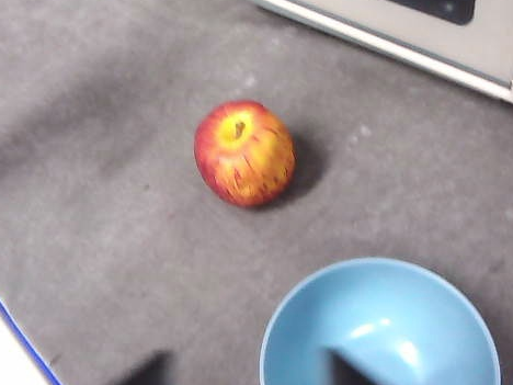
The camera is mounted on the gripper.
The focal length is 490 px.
1. What lateral offset do the fingertips have to make up to be aligned with the blue strip?
Compared with the fingertips, the blue strip sits off to the side by 0.179 m left.
2. For the fingers to point straight at the bowl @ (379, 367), how much horizontal and vertical travel is needed?
To face the bowl head-on, the hand should translate 0.083 m right and 0.110 m down.
3. To get the tool pointing straight at the apple, which way do I go and by how much?
To face the apple head-on, the hand should translate 0.001 m left and 0.008 m up.
4. How far does the hand need to go straight ahead to be even with the bowl?
The remaining forward travel before the fingers are even with the bowl is 0.155 m.
